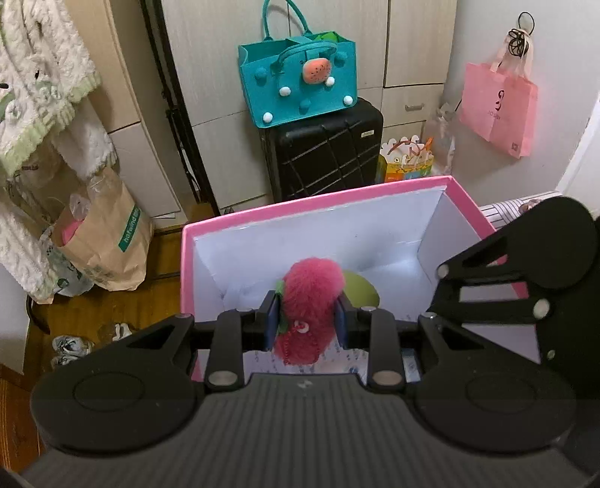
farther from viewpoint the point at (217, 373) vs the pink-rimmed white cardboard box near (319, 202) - the pink-rimmed white cardboard box near (319, 202)
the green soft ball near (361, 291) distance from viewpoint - 22.2 cm
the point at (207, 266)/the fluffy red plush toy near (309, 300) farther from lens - the point at (207, 266)
